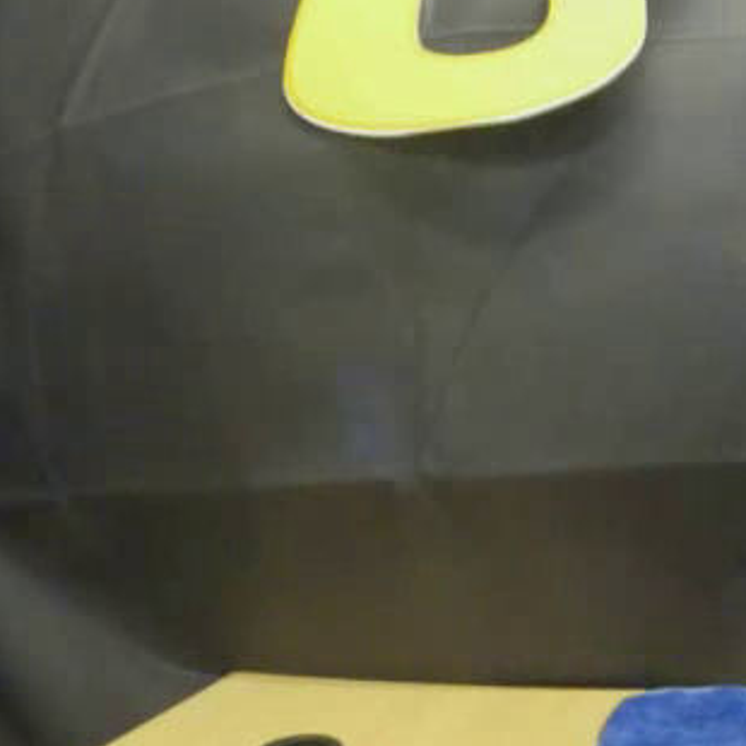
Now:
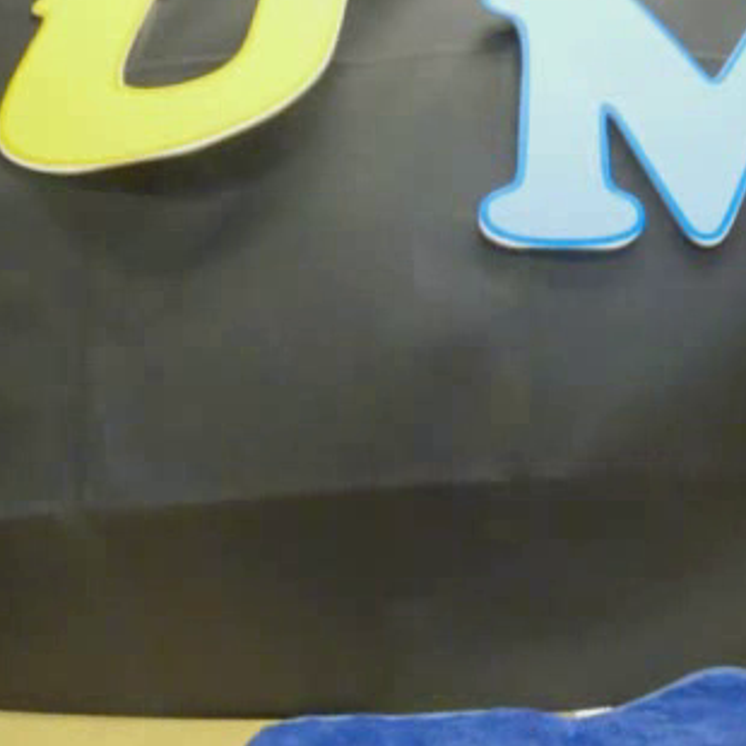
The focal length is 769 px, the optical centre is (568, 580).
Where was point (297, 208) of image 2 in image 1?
[626, 182]
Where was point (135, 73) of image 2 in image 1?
[433, 39]
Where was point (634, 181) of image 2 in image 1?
out of view
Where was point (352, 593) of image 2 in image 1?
[701, 566]
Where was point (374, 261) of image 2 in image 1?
[718, 238]
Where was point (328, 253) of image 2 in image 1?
[671, 229]
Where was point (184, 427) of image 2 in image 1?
[530, 396]
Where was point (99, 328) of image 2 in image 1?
[432, 295]
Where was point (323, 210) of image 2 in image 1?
[654, 185]
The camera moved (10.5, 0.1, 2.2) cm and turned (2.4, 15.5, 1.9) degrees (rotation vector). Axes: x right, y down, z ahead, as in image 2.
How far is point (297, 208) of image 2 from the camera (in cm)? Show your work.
Match in image 1: (626, 182)
Lens distortion: too large to triangulate
Estimated depth ≈ 50.4 cm
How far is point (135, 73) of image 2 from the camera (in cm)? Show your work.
Match in image 1: (433, 39)
Lens distortion: too large to triangulate
Estimated depth ≈ 43.5 cm
